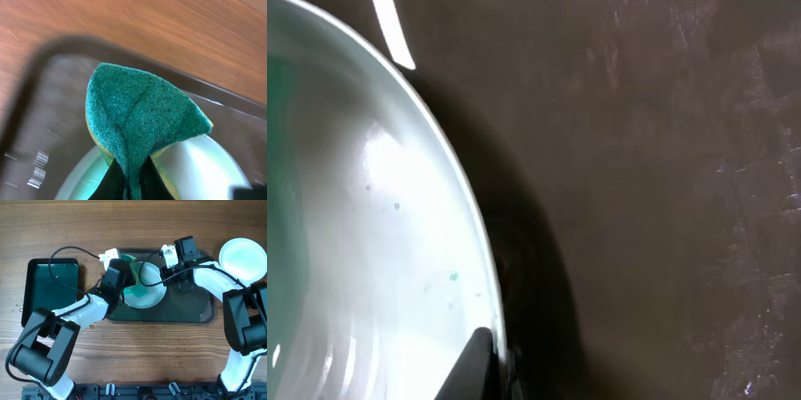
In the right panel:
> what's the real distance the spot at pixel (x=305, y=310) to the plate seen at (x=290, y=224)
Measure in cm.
2.5
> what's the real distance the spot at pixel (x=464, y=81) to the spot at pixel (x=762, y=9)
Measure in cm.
7.1
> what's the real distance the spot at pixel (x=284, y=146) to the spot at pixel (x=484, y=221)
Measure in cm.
6.3
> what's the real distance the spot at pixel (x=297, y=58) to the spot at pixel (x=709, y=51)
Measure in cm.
10.6
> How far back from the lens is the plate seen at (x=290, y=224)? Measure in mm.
111
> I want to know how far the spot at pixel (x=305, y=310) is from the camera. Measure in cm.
11.0
